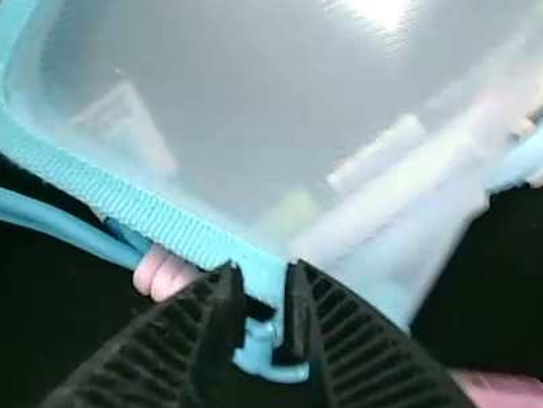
> Depth reading at the pouch located at <304, 66>? Roughly is fine. Say it as you would aloud.
Seventeen centimetres
> For the spot at <246, 135> and the spot at <187, 363>, which is farther from the camera?
The spot at <246, 135>
> The spot at <198, 361> — depth? Roughly is fine. Say it as you would aloud.
Ten centimetres
